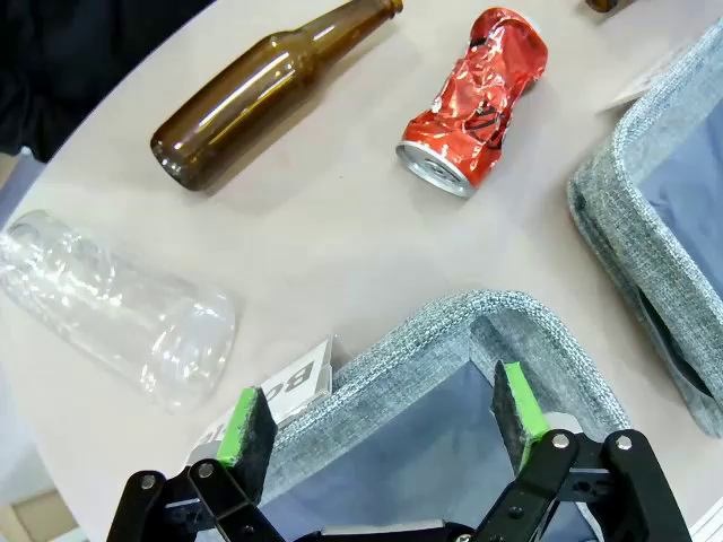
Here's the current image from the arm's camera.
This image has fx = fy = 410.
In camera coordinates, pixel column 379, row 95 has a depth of 264 mm.
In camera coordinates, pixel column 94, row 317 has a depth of 286 mm.
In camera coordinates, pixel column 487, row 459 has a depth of 228 mm.
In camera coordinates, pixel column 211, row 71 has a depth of 289 mm.
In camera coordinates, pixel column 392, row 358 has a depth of 173 mm.
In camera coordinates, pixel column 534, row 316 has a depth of 160 mm.
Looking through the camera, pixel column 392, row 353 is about 173 mm away.
